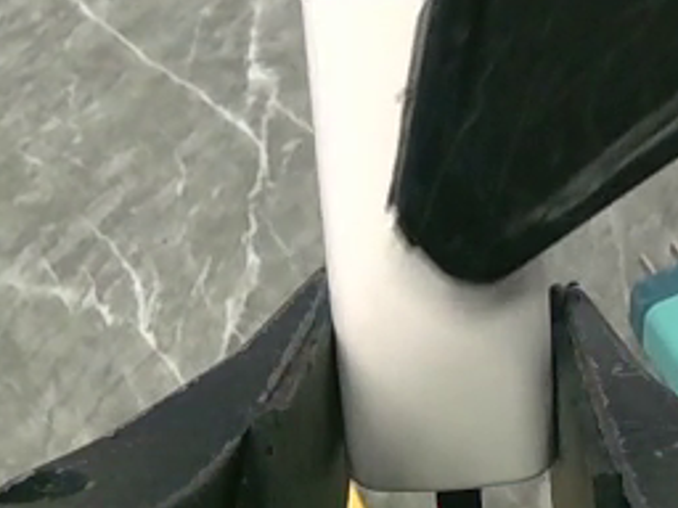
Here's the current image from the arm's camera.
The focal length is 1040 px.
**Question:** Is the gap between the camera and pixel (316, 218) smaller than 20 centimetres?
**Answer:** No.

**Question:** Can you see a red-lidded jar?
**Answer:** No.

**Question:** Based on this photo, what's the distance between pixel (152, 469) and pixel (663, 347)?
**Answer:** 27.7 centimetres.

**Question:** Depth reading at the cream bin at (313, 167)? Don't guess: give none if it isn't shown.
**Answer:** none

